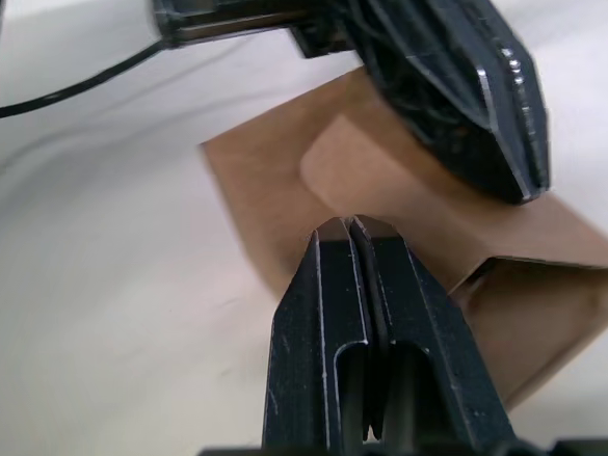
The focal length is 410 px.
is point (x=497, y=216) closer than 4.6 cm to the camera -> No.
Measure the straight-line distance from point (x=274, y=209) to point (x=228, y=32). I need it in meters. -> 0.052 m
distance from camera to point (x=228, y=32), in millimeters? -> Around 114 mm.
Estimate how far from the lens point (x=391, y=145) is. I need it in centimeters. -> Its depth is about 11.0 cm.
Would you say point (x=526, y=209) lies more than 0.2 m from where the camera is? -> No.
